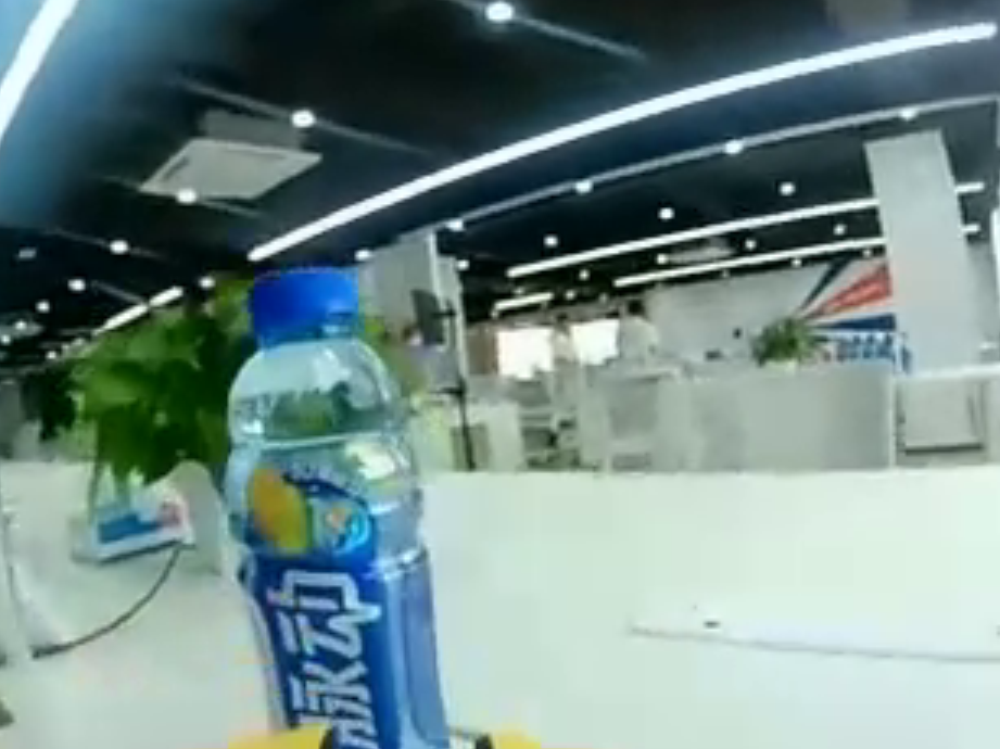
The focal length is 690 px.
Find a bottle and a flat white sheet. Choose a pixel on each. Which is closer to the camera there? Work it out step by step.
Bottle: at (330, 548), depth ≈ 21.5 cm
Flat white sheet: at (842, 639), depth ≈ 35.0 cm
Comparison: 21.5 < 35.0
Answer: bottle
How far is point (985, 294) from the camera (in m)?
4.05
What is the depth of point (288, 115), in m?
3.72
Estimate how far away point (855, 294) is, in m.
4.68
